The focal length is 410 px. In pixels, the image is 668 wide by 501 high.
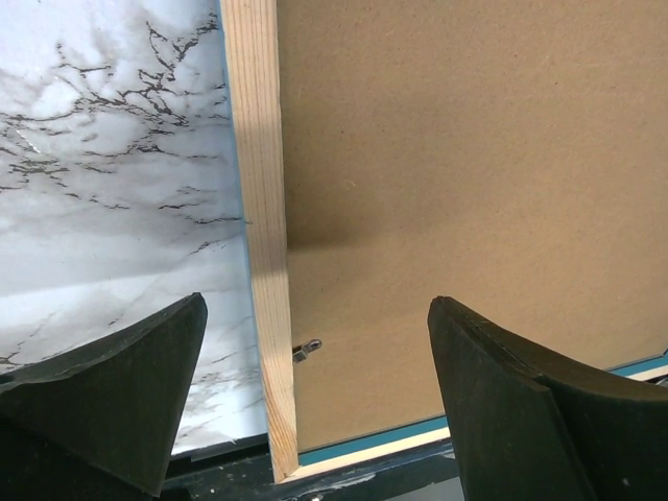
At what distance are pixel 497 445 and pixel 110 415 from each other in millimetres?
83

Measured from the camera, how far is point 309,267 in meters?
0.18

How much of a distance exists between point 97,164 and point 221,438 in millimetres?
177

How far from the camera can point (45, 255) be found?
0.475 feet

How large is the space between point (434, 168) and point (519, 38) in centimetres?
5.5

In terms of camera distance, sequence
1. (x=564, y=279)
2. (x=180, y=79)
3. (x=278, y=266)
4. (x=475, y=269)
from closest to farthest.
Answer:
(x=180, y=79), (x=278, y=266), (x=475, y=269), (x=564, y=279)

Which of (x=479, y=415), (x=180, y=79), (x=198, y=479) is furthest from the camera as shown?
(x=198, y=479)

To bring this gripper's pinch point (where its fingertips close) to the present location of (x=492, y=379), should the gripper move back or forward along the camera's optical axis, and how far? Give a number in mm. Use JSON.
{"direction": "back", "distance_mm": 57}

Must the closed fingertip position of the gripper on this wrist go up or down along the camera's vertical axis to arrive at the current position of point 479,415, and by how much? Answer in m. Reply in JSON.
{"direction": "down", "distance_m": 0.021}

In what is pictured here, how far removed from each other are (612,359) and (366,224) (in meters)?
0.26

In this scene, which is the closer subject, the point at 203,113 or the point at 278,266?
the point at 203,113

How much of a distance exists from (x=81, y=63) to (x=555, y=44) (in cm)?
16.2

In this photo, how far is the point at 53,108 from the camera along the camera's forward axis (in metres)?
0.12

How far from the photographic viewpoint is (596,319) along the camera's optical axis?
0.27 m

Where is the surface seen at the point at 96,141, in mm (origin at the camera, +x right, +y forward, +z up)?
(-76, 128, 36)

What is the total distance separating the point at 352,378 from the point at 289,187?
121 mm

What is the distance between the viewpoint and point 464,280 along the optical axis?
209 mm

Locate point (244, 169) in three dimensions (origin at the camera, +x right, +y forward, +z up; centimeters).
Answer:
(-2.9, 13.0, 2.7)

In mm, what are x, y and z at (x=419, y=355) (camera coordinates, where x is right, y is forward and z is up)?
(47, 232, -57)

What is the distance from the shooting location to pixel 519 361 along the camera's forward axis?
0.280ft

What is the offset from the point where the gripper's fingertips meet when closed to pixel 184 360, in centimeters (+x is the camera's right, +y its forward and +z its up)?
(-4.1, -2.3, -1.4)

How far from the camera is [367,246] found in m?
0.18

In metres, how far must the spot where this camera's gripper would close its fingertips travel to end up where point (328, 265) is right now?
0.03

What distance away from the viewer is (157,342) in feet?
0.35

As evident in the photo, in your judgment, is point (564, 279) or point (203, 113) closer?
point (203, 113)

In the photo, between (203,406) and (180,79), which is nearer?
(180,79)

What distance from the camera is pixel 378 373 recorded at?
0.753 feet
